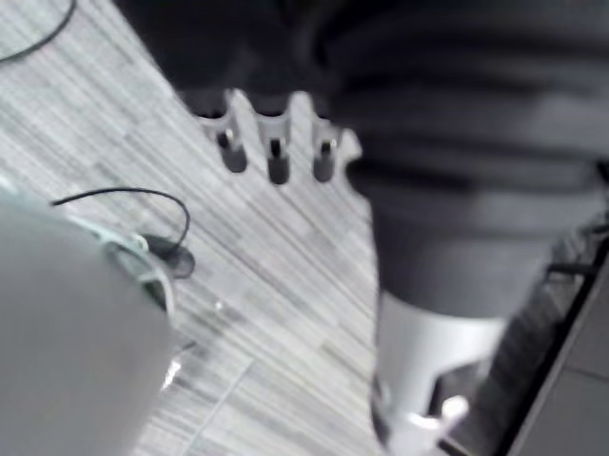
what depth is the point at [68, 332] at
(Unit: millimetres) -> 107
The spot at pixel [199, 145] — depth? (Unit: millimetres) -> 573
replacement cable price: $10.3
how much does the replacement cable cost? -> $10.3
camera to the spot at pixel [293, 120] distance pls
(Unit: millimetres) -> 659
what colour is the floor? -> light grey with darker streaks
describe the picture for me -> it's a blurry view from a robot's wrist looking down at a floor with wood-like streaks, with dark machine parts up close and a cable lying nearby.
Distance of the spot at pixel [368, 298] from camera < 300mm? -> No.
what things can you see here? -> a wood-look floor, dark cables, a blurry grey object on the left, and black and silver robot parts.
